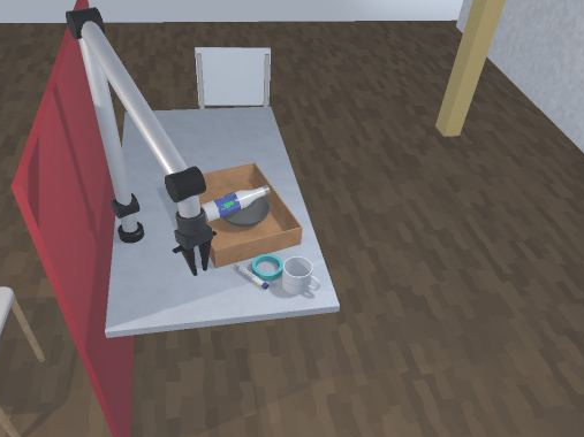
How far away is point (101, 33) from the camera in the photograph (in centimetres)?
116.5

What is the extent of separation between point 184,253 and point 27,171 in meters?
0.365

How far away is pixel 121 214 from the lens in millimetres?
1503

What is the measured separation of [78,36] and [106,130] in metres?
0.254

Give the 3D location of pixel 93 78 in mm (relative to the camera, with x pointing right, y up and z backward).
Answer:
(-499, 350, -1251)

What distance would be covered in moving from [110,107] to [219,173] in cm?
55.4

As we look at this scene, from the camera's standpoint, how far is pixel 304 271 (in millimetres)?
1509

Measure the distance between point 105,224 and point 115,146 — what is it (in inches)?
21.07

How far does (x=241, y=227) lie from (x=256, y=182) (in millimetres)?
291

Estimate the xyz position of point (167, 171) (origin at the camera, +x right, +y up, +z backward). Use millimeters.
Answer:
(-266, 99, -1049)

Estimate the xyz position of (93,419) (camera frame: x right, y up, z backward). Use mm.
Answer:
(-812, -823, -1937)

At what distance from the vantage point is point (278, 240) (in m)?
1.576

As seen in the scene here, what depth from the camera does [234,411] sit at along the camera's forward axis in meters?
2.007

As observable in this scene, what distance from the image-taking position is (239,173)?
184.8 cm

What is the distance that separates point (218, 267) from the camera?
1.527 metres

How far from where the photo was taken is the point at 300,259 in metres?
1.484

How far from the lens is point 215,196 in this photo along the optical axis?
1.803 m

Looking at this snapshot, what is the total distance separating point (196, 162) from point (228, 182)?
0.202m
